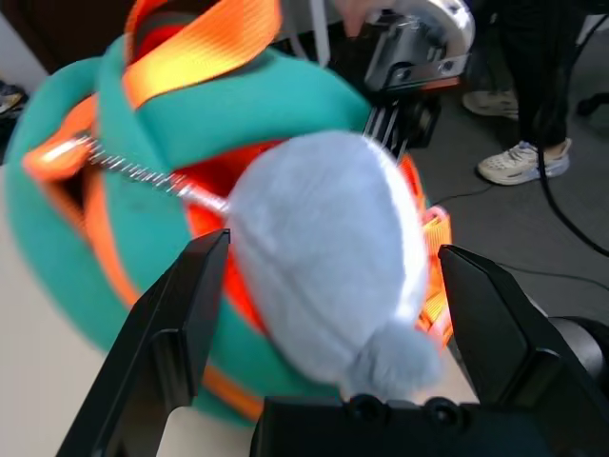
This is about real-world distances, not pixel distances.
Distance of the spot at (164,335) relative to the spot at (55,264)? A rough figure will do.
8 cm
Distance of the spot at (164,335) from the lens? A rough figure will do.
8 cm
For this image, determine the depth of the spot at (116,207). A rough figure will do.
13 cm
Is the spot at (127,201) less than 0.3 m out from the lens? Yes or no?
Yes
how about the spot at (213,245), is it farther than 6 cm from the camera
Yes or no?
Yes
